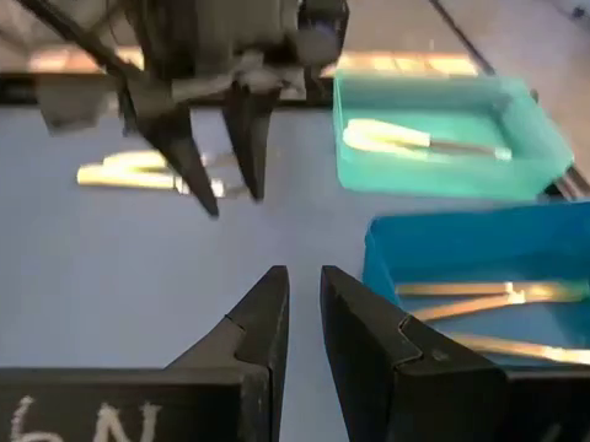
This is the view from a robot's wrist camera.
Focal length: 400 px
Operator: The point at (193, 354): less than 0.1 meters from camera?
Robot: yes
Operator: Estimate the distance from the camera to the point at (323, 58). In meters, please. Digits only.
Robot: 0.25
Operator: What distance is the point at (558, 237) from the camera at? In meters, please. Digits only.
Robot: 0.42
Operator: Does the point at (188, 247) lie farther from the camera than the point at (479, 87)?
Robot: no
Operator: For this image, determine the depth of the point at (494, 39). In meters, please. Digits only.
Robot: 2.97
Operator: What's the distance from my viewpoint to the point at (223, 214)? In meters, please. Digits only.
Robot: 0.43
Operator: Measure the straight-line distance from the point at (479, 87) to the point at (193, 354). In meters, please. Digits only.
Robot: 0.61
